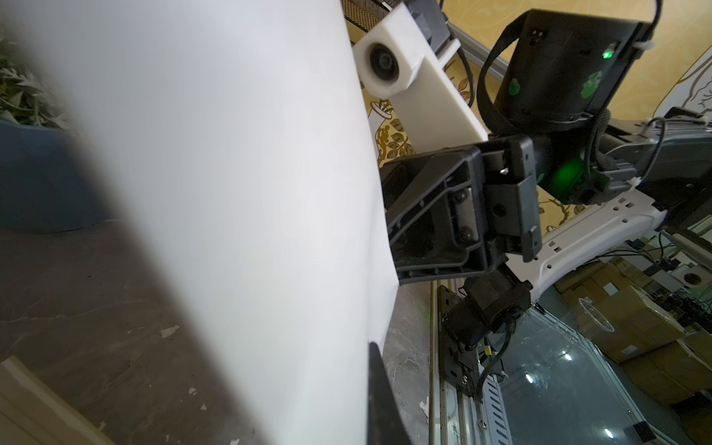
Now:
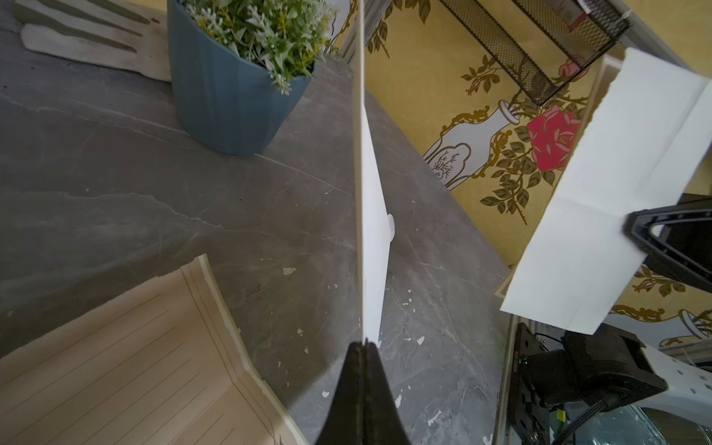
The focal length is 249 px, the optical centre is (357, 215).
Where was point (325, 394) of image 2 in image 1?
[234, 442]
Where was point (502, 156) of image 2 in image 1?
[388, 148]
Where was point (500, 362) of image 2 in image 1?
[427, 328]
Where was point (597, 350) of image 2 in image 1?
[485, 285]
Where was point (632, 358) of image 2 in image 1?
[508, 280]
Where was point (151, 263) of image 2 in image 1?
out of view
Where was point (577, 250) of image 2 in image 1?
hidden
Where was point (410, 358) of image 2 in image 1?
hidden
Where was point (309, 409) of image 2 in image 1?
out of view
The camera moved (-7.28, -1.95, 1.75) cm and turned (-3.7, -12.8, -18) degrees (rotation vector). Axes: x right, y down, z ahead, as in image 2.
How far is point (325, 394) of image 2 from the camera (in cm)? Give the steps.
Match in image 1: (234, 442)
Lens distortion: small, but non-square pixels can throw off triangulation
Depth by eye ≈ 22.4 cm
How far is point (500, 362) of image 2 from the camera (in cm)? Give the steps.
Match in image 1: (427, 328)
Lens distortion: small, but non-square pixels can throw off triangulation
Depth by eye ≈ 39.6 cm
